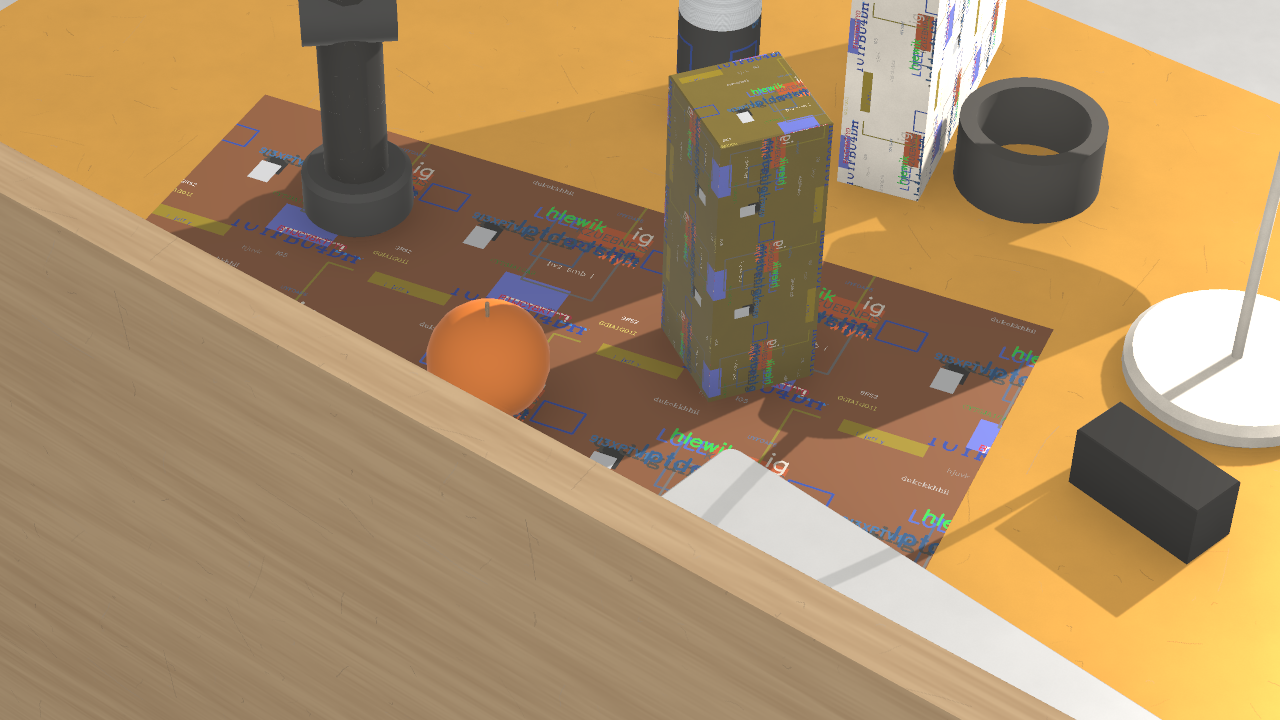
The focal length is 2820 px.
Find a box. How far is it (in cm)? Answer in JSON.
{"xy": [1154, 482], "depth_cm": 161.0}
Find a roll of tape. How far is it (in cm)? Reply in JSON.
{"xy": [1027, 175], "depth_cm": 183.0}
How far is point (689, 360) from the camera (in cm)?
173.1
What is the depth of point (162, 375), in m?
0.962
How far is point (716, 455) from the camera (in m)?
1.666
